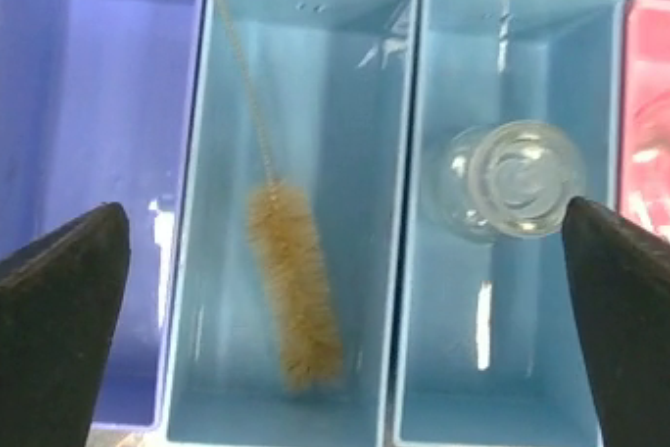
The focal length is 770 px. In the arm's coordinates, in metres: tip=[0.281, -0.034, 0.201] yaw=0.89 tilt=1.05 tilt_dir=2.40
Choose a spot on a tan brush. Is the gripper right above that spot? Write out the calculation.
Tan brush: at (285, 236)
Where the gripper would land: (312, 239)
Error right in the picture ≈ -0.011 m
Error up in the picture ≈ 0.000 m
Picture right, in the arm's axes = (cos(yaw), sin(yaw)) = (cos(0.89), sin(0.89)) = (0.629, 0.777)
Picture up, in the arm's axes = (-sin(yaw), cos(yaw)) = (-0.777, 0.629)
Move = error right × picture right + error up × picture up = -0.011 × (0.629, 0.777) + 0.000 × (-0.777, 0.629) = (-0.007, -0.009) m
Target = tip + move = (0.281, -0.034) + (-0.007, -0.009) = (0.274, -0.043) m
Distance to move = √((-0.007)² + (-0.009)²) = 0.011 m
Lined up (within 0.02 m)? 0.011 < 0.02, so yes
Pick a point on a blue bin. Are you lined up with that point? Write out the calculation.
Blue bin: at (488, 373)
Where the gripper would land: (312, 239)
Error right in the picture ≈ 0.077 m
Error up in the picture ≈ -0.057 m
Picture right, in the arm's axes = (cos(yaw), sin(yaw)) = (cos(0.89), sin(0.89)) = (0.629, 0.777)
Picture up, in the arm's axes = (-sin(yaw), cos(yaw)) = (-0.777, 0.629)
Move = error right × picture right + error up × picture up = 0.077 × (0.629, 0.777) + (-0.057) × (-0.777, 0.629) = (0.093, 0.024) m
Target = tip + move = (0.281, -0.034) + (0.093, 0.024) = (0.374, -0.010) m
Distance to move = √(0.093² + 0.024²) = 0.096 m
Lined up (within 0.02 m)? 0.096 ≥ 0.02, so no
